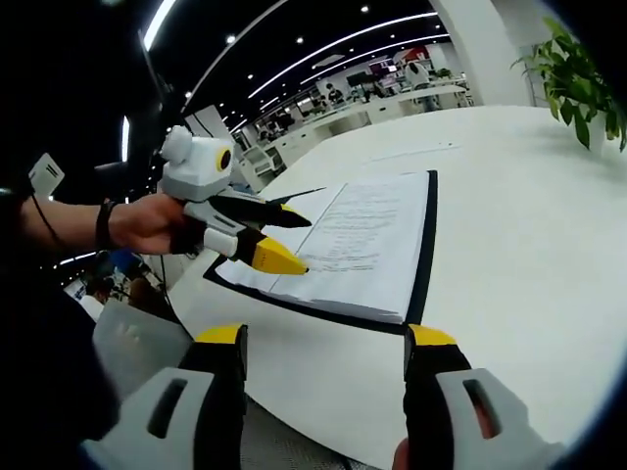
The spot at [324, 397] is how far from the camera?
Answer: That's 14.5 cm.
Estimate the distance that separates the spot at [276, 95] and the spot at [459, 292].
Answer: ~612.1 cm
Between the spot at [324, 397] and the spot at [352, 154], what's the distance?
Answer: My estimate is 68.4 cm.
